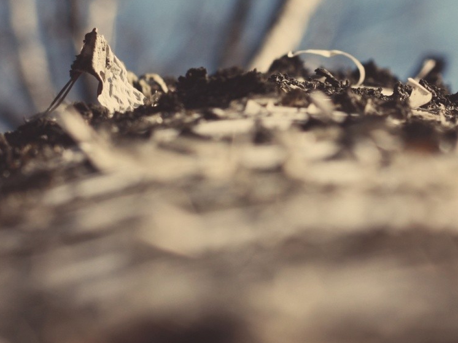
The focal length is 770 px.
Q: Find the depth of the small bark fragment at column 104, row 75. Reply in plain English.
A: It's 234 millimetres away.
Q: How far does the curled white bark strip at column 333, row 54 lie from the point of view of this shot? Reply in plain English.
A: Somewhere near 243 millimetres.
